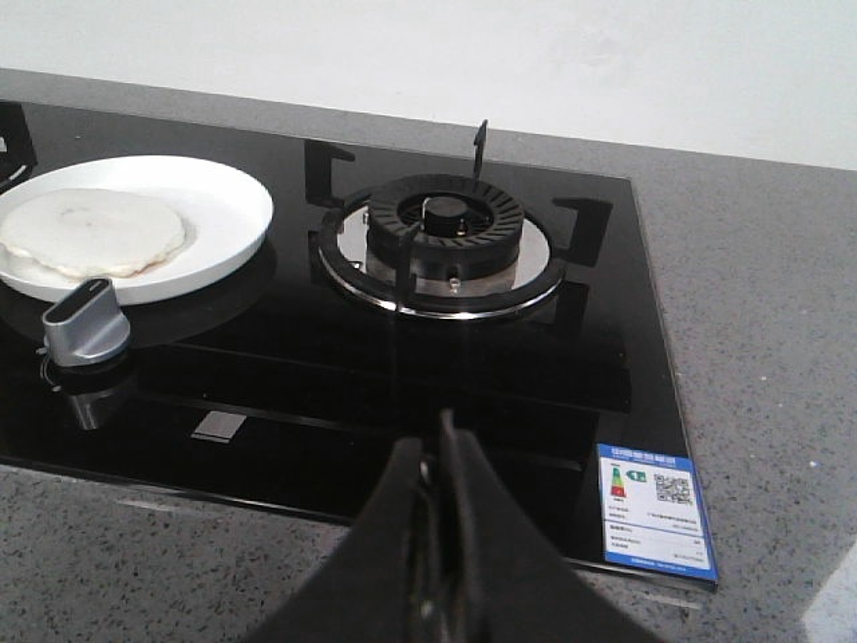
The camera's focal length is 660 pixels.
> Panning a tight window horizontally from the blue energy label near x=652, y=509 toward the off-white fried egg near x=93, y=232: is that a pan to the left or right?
Left.
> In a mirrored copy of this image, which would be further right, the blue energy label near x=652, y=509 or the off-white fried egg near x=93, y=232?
The off-white fried egg.
